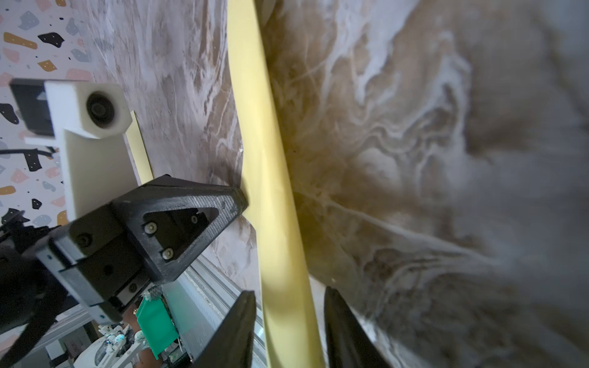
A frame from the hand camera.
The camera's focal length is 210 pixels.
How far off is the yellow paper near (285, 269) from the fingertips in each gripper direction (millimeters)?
left by 3 mm; up by 14 mm; forward by 4 mm
